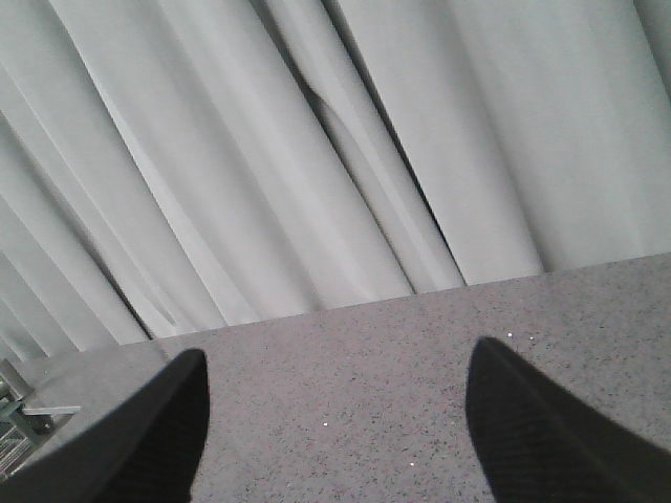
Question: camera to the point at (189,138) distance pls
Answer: 722mm.

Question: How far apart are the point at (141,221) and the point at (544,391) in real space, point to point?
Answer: 851mm.

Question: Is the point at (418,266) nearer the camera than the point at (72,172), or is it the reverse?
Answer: The point at (418,266).

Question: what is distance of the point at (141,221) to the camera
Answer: 854mm.

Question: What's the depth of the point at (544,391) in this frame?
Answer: 87mm.

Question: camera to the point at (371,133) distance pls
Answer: 599mm.

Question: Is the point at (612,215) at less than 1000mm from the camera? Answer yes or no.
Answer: Yes.

